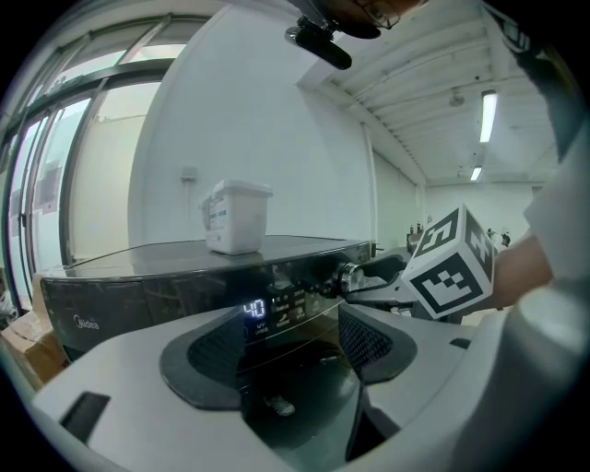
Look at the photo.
**Question:** Estimate how far from the lens the lit display at pixel (253, 310) is. (Unit: inches) Roughly is fine. Answer in a sentence.
**Answer:** The camera is 6 inches from the lit display at pixel (253, 310).

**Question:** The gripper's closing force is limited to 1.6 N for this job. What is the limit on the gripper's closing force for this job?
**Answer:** 1.6 N

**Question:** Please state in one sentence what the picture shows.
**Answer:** The picture shows a wide-angle view of gripper jaws in front of a dark Midea appliance with a white tub resting on top of it.

**Question:** Which sits closer to the camera, pixel (258, 303) or pixel (248, 116), in this frame? Tell me briefly.
**Answer:** Should be pixel (258, 303).

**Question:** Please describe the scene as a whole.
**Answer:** A dark appliance with an illuminated control panel stands in a bright room with white walls, and a white tub rests on top of it. Pale gripper jaws with dark pads occupy the foreground, while a cube bearing black and white markers is visible on the right beside a person's arm. Tall framed windows are on the left, and ceiling lights are visible in the background.

**Question:** is the camera less than 7 inches away from pixel (351, 261)
**Answer:** No

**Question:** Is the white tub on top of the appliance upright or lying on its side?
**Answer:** The white tub is upright.

